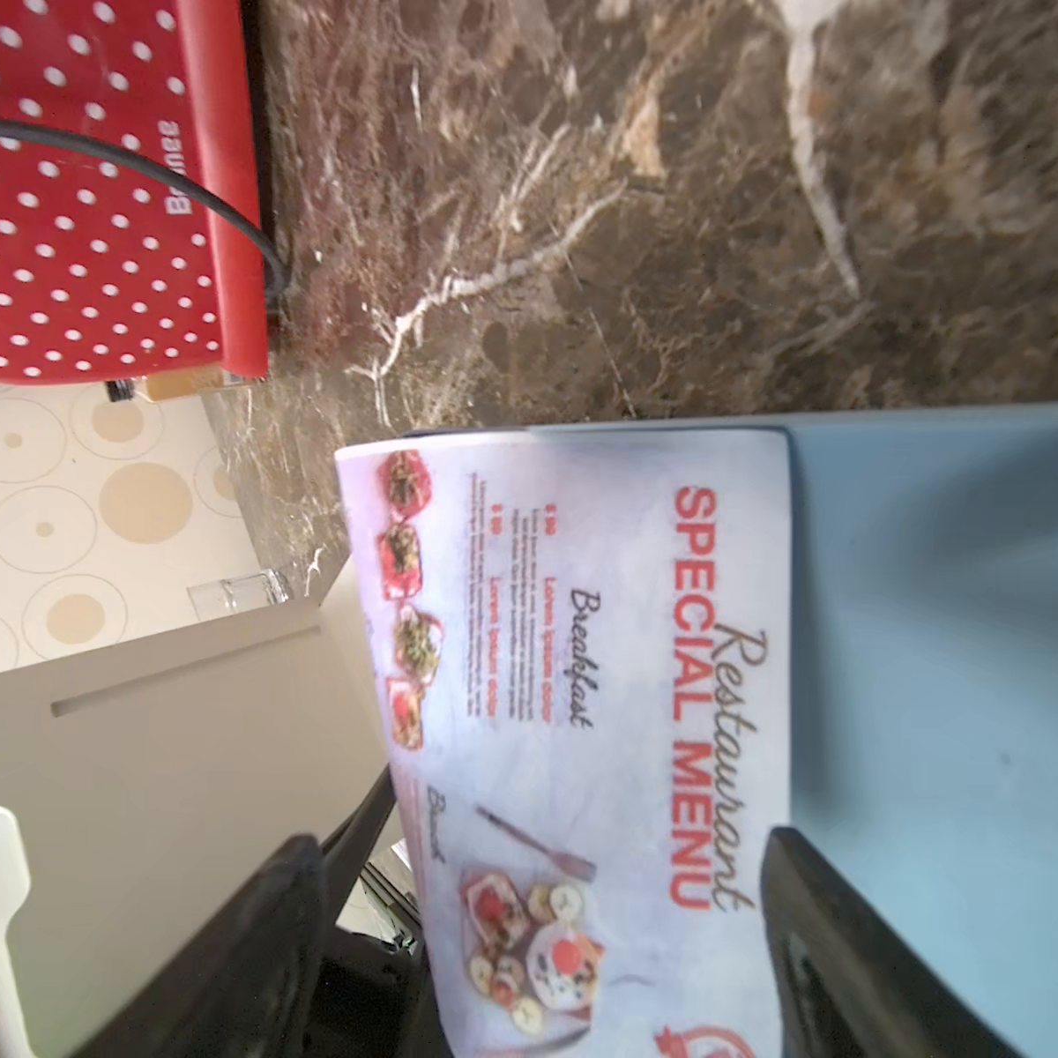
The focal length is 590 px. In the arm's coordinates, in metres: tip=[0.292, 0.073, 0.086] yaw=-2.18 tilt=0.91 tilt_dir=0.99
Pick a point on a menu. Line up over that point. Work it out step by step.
Menu: at (576, 567)
Spot straight below the gripper: (739, 714)
Error right in the image ~ -0.035 m
Error up in the image ~ 0.022 m
Image right, in the arm's axes = (cos(yaw), sin(yaw)) = (cos(-2.18), sin(-2.18)) = (-0.572, -0.820)
Image up, in the arm's axes = (-sin(yaw), cos(yaw)) = (0.820, -0.572)
Move = error right * image right + error up * image up = -0.035 * (-0.572, -0.820) + 0.022 * (0.820, -0.572) = (0.038, 0.016) m
New position = tip + move = (0.292, 0.073) + (0.038, 0.016) = (0.330, 0.089) m
Distance to move = sqrt(0.038**2 + 0.016**2) = 0.041 m
Lined up to begin with (within 0.02 m)? 0.041 >= 0.02, so no
